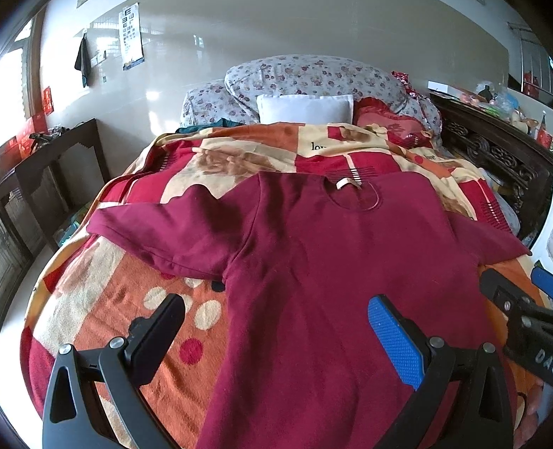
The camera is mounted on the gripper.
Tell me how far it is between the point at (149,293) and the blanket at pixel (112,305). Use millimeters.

62

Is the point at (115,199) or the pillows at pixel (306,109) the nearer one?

point at (115,199)

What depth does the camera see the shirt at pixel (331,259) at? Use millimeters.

249

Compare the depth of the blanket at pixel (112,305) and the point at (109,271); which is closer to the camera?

blanket at pixel (112,305)

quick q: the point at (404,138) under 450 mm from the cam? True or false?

False

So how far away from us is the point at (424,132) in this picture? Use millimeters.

732

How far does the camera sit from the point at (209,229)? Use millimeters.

268

